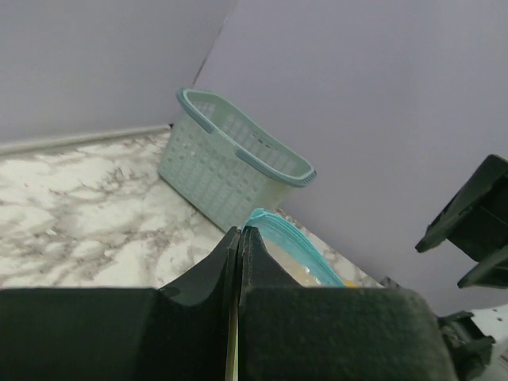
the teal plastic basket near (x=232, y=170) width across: 24.3 centimetres
